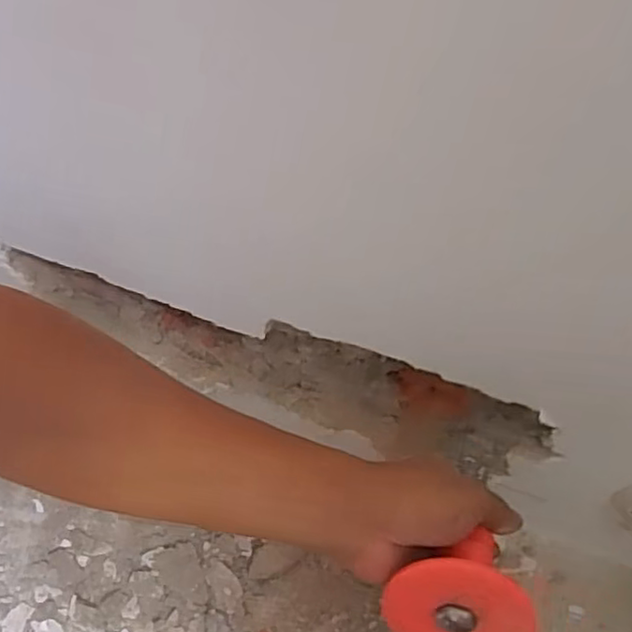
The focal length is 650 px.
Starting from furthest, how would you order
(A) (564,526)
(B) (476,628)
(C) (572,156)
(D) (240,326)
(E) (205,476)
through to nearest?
(A) (564,526)
(D) (240,326)
(C) (572,156)
(B) (476,628)
(E) (205,476)

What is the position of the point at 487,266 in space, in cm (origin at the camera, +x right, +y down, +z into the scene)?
(11.1, -2.7, 49.5)

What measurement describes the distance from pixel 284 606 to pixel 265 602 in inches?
0.60

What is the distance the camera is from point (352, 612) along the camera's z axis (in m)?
0.490

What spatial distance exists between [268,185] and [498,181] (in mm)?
141

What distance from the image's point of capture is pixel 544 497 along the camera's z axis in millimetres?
541

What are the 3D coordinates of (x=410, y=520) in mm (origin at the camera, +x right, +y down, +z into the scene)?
(50, 111, 351)

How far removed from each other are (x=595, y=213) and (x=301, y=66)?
20.4 centimetres

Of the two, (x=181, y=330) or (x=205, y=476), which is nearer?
(x=205, y=476)

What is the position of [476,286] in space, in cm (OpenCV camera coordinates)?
(10.6, -1.4, 50.3)

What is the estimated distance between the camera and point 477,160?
45.1cm

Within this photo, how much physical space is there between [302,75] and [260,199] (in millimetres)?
82

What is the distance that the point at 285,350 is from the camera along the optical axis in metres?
0.524

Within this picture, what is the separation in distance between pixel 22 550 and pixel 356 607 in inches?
10.76

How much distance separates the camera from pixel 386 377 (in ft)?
1.741

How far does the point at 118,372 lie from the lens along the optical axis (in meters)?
0.308

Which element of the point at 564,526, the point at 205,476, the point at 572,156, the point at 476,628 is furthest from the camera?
the point at 564,526

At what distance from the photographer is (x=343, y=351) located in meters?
0.512

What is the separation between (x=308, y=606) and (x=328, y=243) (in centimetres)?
27.5

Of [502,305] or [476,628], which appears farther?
[502,305]

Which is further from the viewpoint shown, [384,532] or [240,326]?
[240,326]

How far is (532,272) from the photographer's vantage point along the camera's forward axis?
0.495 metres

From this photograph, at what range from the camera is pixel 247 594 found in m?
0.480
